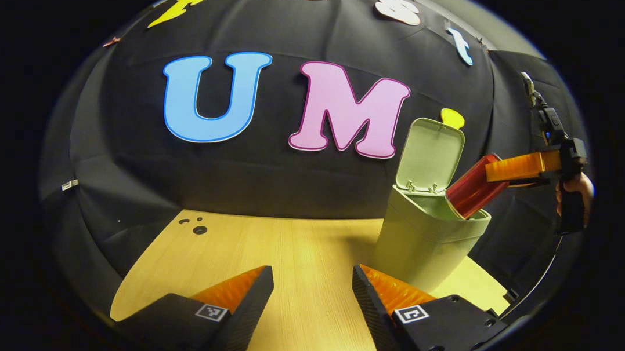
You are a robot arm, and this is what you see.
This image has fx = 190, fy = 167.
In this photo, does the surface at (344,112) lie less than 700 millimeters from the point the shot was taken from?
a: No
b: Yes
b
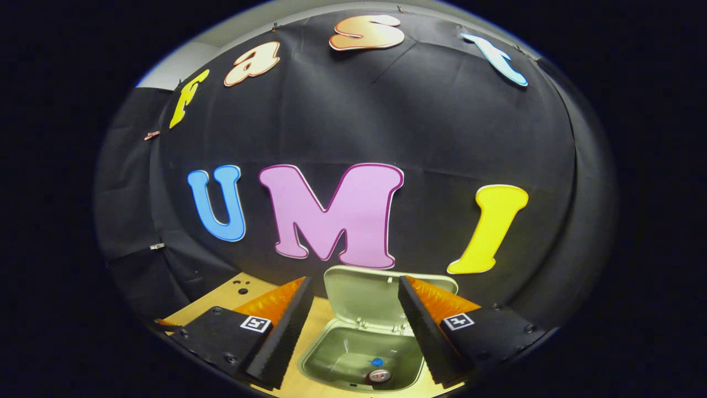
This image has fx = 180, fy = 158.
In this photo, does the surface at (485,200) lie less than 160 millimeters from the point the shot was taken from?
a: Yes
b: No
b
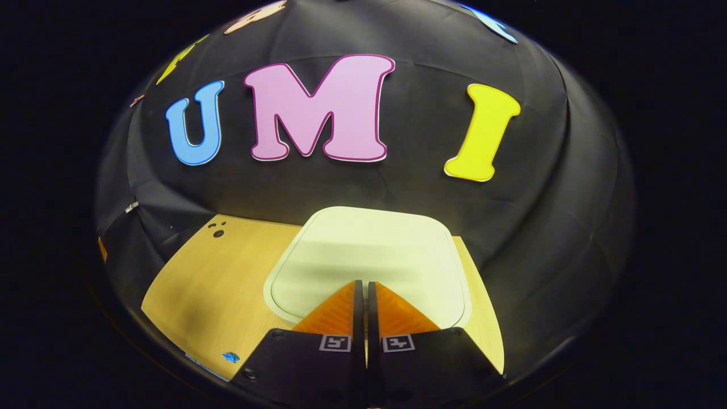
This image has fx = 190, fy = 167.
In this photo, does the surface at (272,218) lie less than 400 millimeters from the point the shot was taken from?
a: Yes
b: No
b
